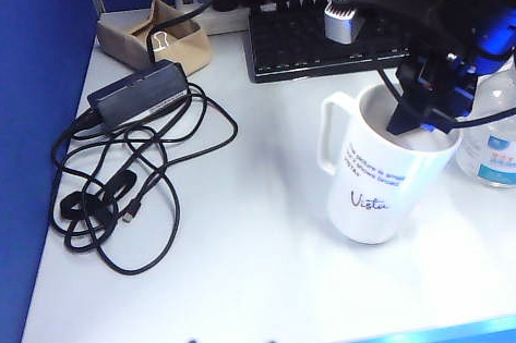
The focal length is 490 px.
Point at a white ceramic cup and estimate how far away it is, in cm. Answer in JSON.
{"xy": [384, 171], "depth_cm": 37.0}
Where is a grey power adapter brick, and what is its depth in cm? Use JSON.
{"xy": [152, 89], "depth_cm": 59.5}
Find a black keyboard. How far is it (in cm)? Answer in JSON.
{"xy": [291, 49], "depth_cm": 64.9}
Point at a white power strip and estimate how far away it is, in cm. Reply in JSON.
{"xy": [217, 22], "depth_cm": 72.5}
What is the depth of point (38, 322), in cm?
42.7
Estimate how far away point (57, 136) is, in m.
0.56
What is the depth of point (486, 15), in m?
0.31
